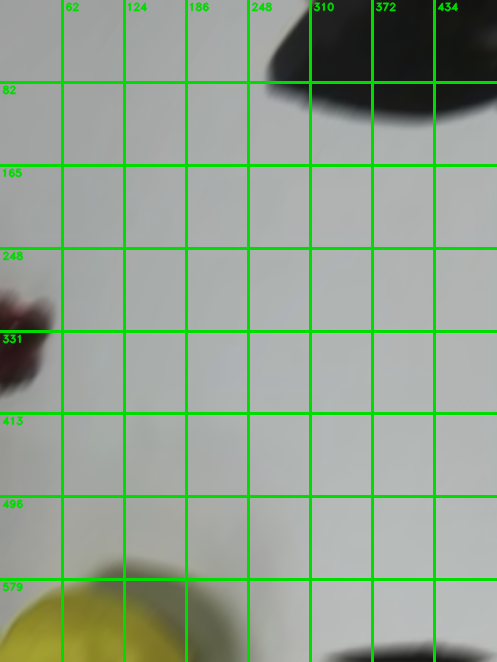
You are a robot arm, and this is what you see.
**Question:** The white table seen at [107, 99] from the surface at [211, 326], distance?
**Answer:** 110mm

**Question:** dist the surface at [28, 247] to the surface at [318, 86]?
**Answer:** 363mm

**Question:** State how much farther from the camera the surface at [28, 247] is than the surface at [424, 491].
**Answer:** 96mm

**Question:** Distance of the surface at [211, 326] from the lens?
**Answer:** 408mm

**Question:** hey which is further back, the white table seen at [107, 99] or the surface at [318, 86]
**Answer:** The white table seen at [107, 99]

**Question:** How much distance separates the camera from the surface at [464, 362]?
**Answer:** 357mm

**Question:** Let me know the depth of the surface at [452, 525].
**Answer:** 359mm

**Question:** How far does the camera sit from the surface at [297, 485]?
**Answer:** 389mm

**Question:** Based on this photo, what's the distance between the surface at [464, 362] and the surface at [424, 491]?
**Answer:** 47mm

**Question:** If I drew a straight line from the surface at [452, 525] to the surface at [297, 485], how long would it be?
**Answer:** 60mm

